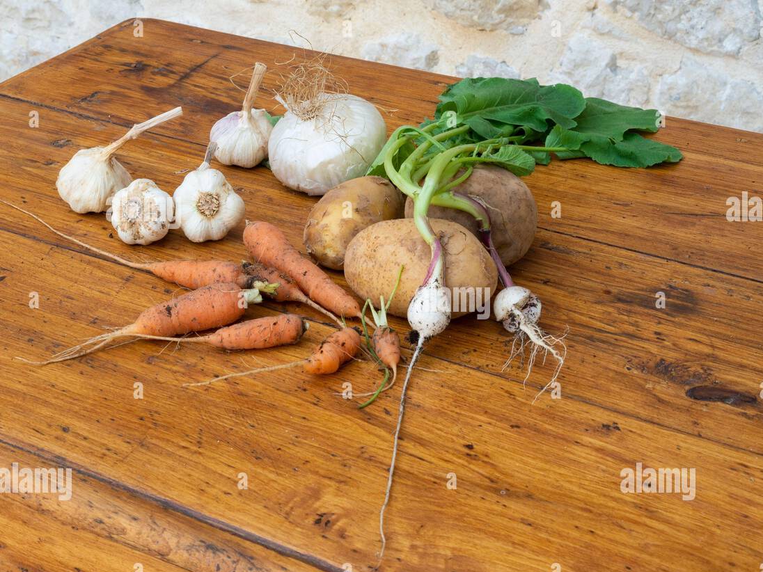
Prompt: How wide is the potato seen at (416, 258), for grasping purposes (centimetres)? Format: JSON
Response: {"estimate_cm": 6.7}

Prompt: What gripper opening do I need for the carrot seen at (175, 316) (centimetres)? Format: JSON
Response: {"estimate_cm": 2.2}

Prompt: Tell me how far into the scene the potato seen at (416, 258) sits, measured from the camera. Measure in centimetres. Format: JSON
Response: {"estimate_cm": 87.0}

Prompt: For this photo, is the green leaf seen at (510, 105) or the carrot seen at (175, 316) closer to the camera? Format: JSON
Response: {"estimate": "carrot"}

